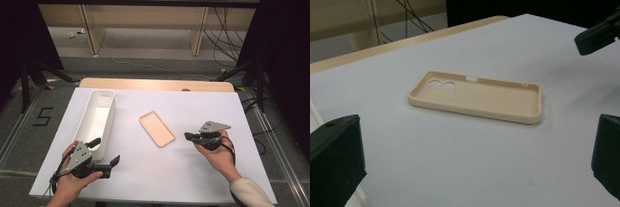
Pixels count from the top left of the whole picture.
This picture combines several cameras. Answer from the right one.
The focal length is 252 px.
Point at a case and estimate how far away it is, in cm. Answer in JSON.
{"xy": [479, 95], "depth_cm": 35.2}
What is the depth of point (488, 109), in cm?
32.4
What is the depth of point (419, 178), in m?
0.229
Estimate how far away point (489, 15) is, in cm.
149.8
